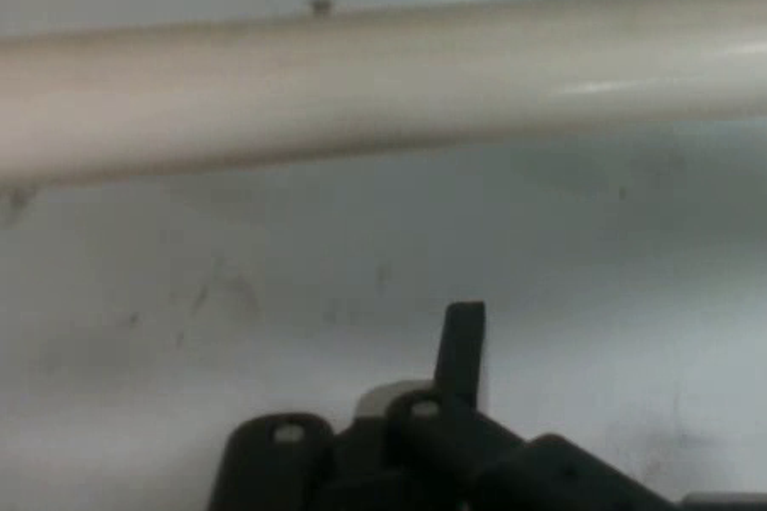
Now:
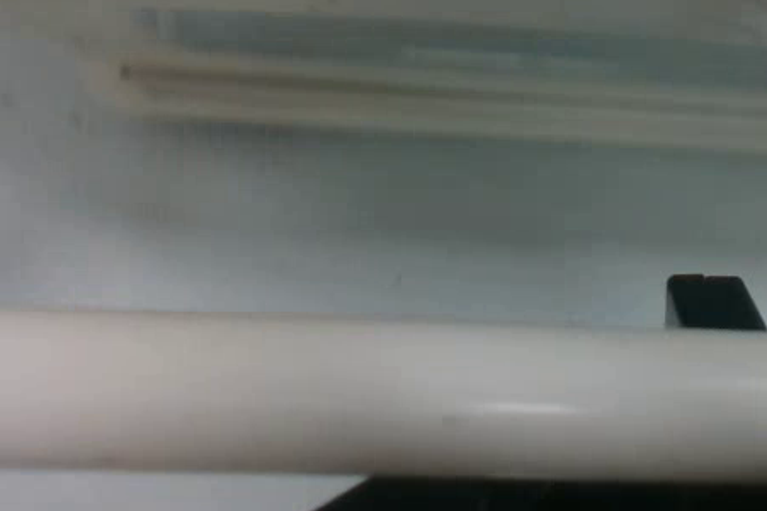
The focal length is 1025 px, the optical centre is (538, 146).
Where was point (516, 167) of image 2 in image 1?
out of view
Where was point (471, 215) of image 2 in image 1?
out of view
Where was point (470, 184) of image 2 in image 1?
out of view
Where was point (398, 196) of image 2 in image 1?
out of view
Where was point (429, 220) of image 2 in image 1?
out of view
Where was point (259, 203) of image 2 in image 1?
out of view
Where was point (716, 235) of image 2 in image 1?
out of view
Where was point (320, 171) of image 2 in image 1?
out of view
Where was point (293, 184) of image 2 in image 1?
out of view
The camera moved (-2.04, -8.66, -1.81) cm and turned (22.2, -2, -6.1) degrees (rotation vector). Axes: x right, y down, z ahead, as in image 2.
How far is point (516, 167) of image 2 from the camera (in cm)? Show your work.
Same point in image 1: out of view, so can't triangulate
Depth by eye ≈ 39.4 cm
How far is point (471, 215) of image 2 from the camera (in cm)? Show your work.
Same point in image 1: out of view, so can't triangulate
Depth by eye ≈ 37.9 cm
